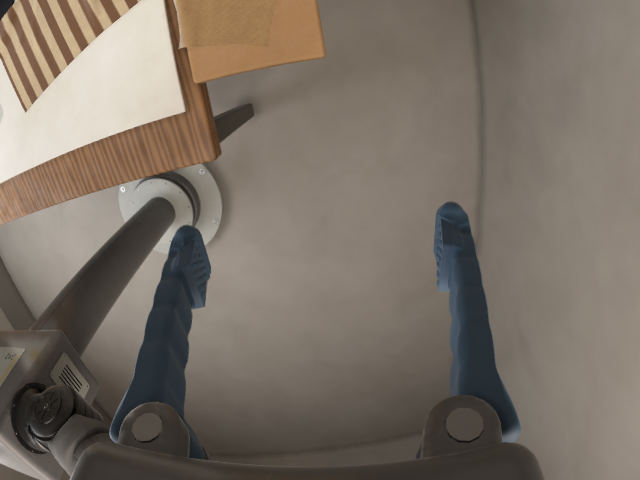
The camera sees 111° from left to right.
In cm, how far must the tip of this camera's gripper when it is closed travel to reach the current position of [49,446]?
51.3

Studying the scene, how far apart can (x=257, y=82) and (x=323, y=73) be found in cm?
27.7

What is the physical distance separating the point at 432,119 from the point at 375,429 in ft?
7.93

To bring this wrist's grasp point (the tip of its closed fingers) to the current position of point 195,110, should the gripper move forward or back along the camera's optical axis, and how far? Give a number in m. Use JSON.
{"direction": "forward", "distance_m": 0.445}

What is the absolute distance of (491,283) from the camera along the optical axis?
156.2 centimetres

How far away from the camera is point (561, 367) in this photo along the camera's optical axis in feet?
3.18

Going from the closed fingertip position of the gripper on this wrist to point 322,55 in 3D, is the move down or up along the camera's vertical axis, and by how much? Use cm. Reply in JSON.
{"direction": "up", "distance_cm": 34.2}

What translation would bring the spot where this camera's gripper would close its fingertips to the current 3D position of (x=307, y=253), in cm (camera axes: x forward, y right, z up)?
(146.6, -6.1, -6.8)

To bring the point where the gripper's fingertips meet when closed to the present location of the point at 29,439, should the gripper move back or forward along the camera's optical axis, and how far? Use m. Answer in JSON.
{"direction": "forward", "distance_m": 0.138}

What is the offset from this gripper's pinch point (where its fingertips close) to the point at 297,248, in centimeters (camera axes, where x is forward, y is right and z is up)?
(145.0, -10.9, -4.3)

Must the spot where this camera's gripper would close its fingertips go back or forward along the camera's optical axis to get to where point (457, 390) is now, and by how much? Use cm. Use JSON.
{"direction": "back", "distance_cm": 10.0}

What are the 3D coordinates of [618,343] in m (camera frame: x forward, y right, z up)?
(0.670, 0.891, -0.309)

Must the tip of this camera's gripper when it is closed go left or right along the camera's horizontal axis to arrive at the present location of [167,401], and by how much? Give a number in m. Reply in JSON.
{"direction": "left", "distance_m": 0.044}

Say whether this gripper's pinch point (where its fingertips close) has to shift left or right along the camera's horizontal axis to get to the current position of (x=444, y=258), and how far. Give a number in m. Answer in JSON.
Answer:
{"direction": "right", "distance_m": 0.055}

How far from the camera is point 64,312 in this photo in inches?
24.76

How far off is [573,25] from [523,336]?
125.7 cm

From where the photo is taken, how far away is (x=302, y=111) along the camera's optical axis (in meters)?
1.33

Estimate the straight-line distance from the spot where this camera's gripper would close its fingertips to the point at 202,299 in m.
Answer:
0.07

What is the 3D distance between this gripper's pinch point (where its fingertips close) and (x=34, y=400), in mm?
553

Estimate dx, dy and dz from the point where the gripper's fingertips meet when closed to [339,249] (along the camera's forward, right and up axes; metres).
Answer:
(1.466, 0.098, -0.048)
